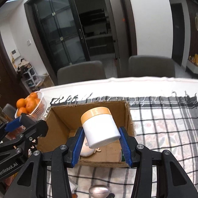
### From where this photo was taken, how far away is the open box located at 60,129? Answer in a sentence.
The photo places the open box located at 60,129 at a depth of 29.9 cm.

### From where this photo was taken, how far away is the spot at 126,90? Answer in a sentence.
The photo places the spot at 126,90 at a depth of 48.3 cm.

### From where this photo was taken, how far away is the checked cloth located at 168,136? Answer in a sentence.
The photo places the checked cloth located at 168,136 at a depth of 25.5 cm.

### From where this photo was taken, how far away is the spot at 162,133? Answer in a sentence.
The photo places the spot at 162,133 at a depth of 27.3 cm.

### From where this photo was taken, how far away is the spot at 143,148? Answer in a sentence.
The photo places the spot at 143,148 at a depth of 6.9 cm.

